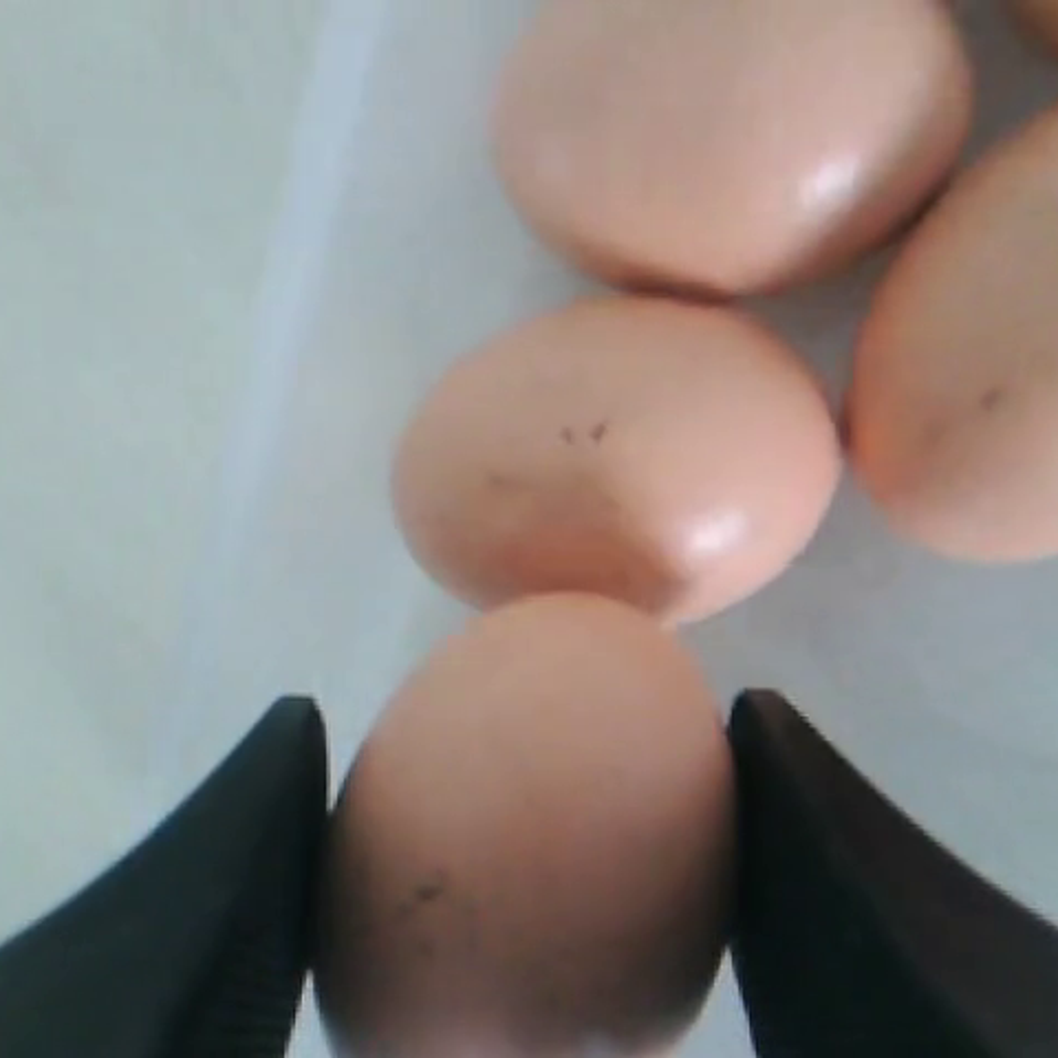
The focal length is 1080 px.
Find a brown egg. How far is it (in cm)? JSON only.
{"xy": [635, 450], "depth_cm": 12.2}
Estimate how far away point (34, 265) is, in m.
0.192
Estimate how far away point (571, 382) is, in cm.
12.7
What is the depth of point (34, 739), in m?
0.193
